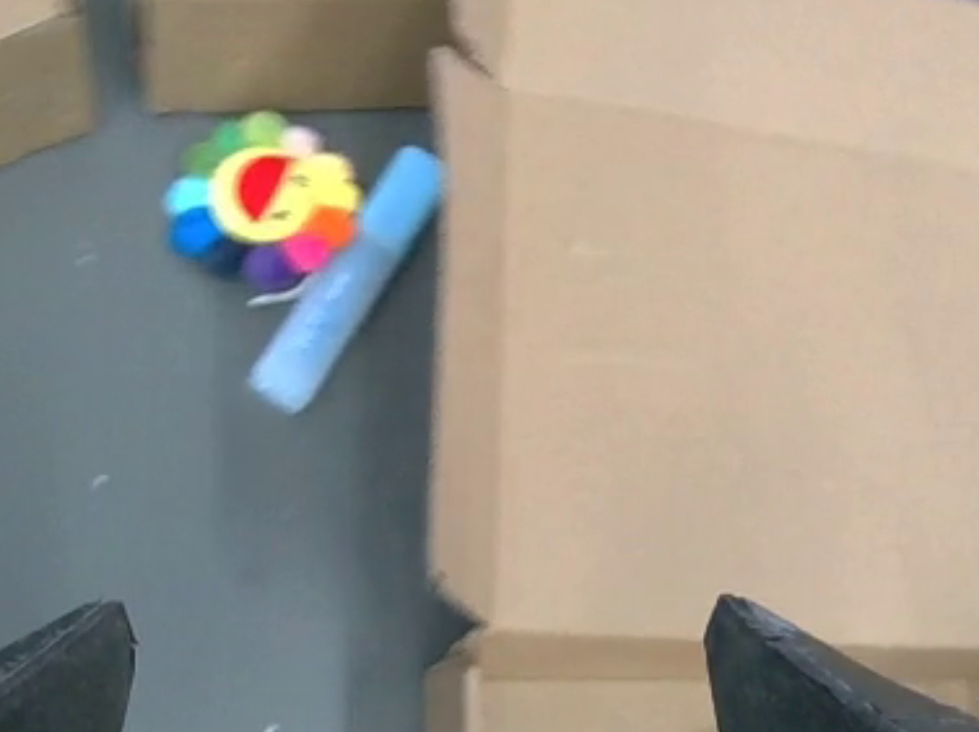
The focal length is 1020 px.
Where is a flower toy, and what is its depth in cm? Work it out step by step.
Pixel: (258, 208)
Edge pixels: (184, 154), (339, 250)
Size in pixels = √((339 − 184)² + (250 − 154)²) = 182 px
Physical size ≈ 7.0 cm
Depth = focal length × physical size / size in pixels = 1020 × 7.0 / 182 = 39.2 cm
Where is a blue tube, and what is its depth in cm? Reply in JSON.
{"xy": [294, 367], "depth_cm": 37.1}
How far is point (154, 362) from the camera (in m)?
0.37
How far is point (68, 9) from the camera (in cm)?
32.6
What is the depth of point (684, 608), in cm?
33.5
